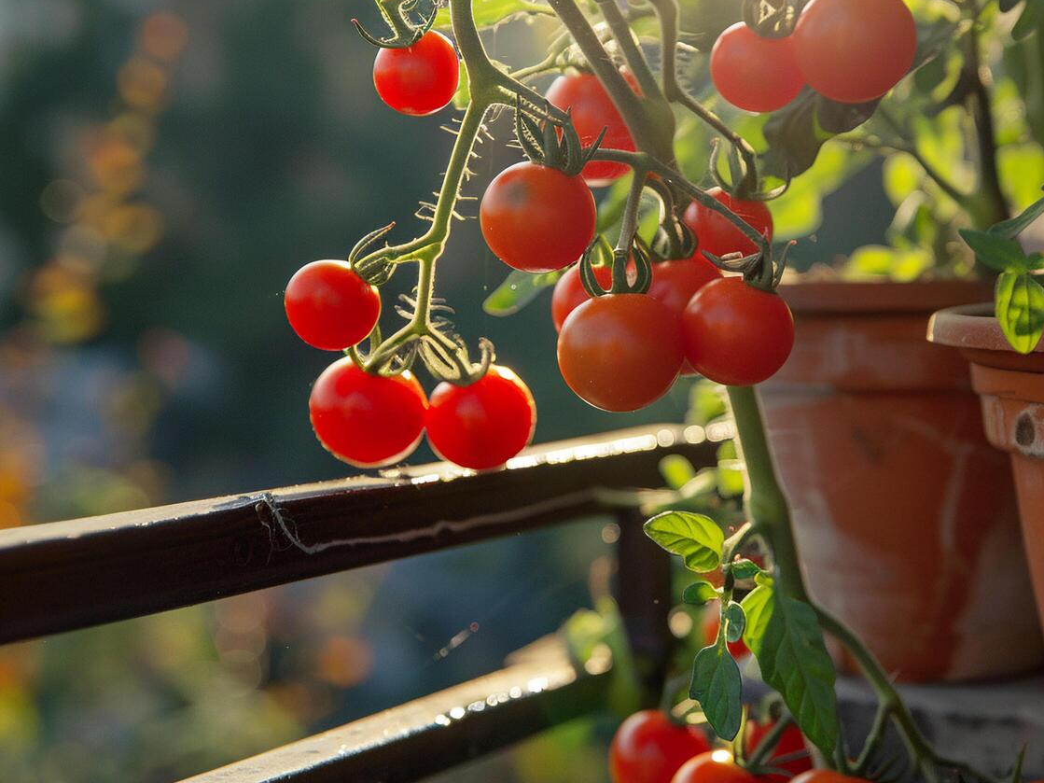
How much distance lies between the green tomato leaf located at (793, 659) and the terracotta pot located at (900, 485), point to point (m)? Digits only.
0.170
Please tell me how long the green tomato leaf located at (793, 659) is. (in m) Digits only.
0.057
